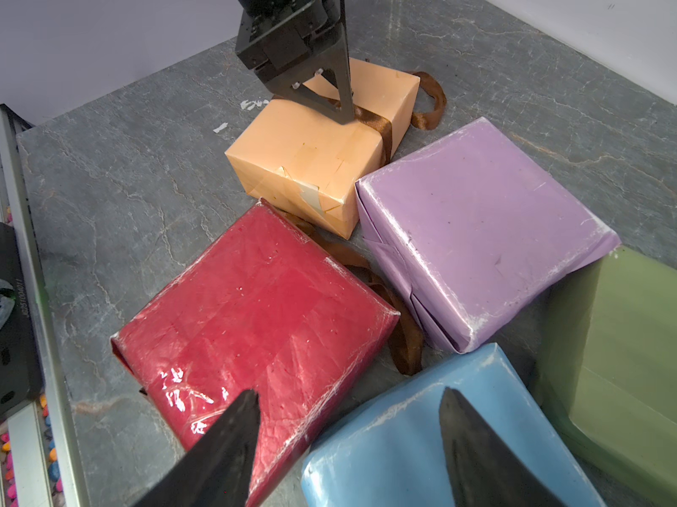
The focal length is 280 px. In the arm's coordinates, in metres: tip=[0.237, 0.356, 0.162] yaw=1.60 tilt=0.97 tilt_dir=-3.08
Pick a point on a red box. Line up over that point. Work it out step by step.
Red box: pixel (267, 319)
Where the gripper would land: (354, 411)
Error right in the image ≈ -0.057 m
Error up in the image ≈ 0.048 m
Image right, in the arm's axes = (cos(yaw), sin(yaw)) = (cos(1.60), sin(1.60)) = (-0.029, 1.000)
Image up, in the arm's axes = (-sin(yaw), cos(yaw)) = (-1.000, -0.029)
Move = error right * image right + error up * image up = -0.057 * (-0.029, 1.000) + 0.048 * (-1.000, -0.029) = (-0.046, -0.058) m
Goal = tip + move = (0.237, 0.356) + (-0.046, -0.058) = (0.191, 0.298) m
Distance to move = sqrt((-0.046)^2 + (-0.058)^2) = 0.074 m
Lined up already (within 0.02 m)? 0.074 >= 0.02, so no
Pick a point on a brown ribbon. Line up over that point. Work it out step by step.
Brown ribbon: pixel (405, 340)
Where the gripper would land: (354, 411)
Error right in the image ≈ 0.041 m
Error up in the image ≈ 0.049 m
Image right, in the arm's axes = (cos(yaw), sin(yaw)) = (cos(1.60), sin(1.60)) = (-0.029, 1.000)
Image up, in the arm's axes = (-sin(yaw), cos(yaw)) = (-1.000, -0.029)
Move = error right * image right + error up * image up = 0.041 * (-0.029, 1.000) + 0.049 * (-1.000, -0.029) = (-0.050, 0.040) m
Goal = tip + move = (0.237, 0.356) + (-0.050, 0.040) = (0.187, 0.396) m
Distance to move = sqrt((-0.050)^2 + 0.040^2) = 0.064 m
Lined up already (within 0.02 m)? 0.064 >= 0.02, so no
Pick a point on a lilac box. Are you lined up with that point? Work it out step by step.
Lilac box: pixel (476, 231)
Where the gripper would land: (354, 411)
Error right in the image ≈ 0.085 m
Error up in the image ≈ 0.104 m
Image right, in the arm's axes = (cos(yaw), sin(yaw)) = (cos(1.60), sin(1.60)) = (-0.029, 1.000)
Image up, in the arm's axes = (-sin(yaw), cos(yaw)) = (-1.000, -0.029)
Move = error right * image right + error up * image up = 0.085 * (-0.029, 1.000) + 0.104 * (-1.000, -0.029) = (-0.106, 0.082) m
Goal = tip + move = (0.237, 0.356) + (-0.106, 0.082) = (0.131, 0.438) m
Distance to move = sqrt((-0.106)^2 + 0.082^2) = 0.134 m
Lined up (within 0.02 m)? 0.134 >= 0.02, so no
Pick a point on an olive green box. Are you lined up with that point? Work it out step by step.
Olive green box: pixel (642, 384)
Where the gripper would land: (354, 411)
Error right in the image ≈ 0.172 m
Error up in the image ≈ 0.014 m
Image right, in the arm's axes = (cos(yaw), sin(yaw)) = (cos(1.60), sin(1.60)) = (-0.029, 1.000)
Image up, in the arm's axes = (-sin(yaw), cos(yaw)) = (-1.000, -0.029)
Move = error right * image right + error up * image up = 0.172 * (-0.029, 1.000) + 0.014 * (-1.000, -0.029) = (-0.019, 0.172) m
Goal = tip + move = (0.237, 0.356) + (-0.019, 0.172) = (0.218, 0.528) m
Distance to move = sqrt((-0.019)^2 + 0.172^2) = 0.173 m
Lined up (within 0.02 m)? 0.173 >= 0.02, so no
